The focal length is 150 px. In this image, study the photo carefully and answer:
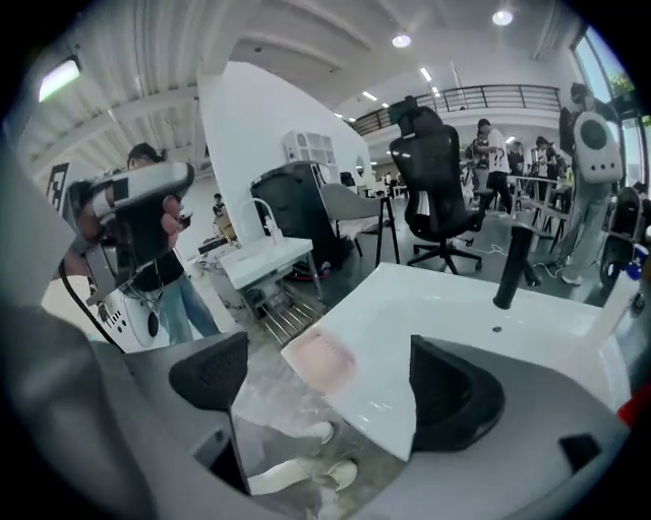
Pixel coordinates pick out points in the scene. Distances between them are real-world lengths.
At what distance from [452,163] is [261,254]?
3.941 feet

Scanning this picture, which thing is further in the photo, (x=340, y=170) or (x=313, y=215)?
(x=340, y=170)

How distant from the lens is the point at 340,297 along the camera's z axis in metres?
1.147

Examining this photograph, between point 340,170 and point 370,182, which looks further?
point 370,182

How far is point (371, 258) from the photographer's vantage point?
1555 mm

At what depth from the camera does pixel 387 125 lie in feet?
13.816

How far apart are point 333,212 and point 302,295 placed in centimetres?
72.2

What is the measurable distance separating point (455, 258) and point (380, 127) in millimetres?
5896

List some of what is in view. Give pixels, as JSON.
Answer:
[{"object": "white table", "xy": [458, 305]}]

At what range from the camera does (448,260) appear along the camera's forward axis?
1.023 m

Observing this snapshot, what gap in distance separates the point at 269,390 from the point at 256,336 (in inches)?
20.16

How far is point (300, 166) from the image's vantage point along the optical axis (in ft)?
3.628

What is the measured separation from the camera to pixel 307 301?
1209 millimetres

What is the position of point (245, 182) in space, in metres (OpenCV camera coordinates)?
(-0.778, -0.752, 1.284)

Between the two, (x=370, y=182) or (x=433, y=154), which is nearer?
(x=433, y=154)

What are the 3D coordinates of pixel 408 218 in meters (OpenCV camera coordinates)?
(0.612, -0.309, 1.045)

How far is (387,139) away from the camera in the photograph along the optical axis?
443.9 centimetres

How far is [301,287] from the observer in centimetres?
137.7
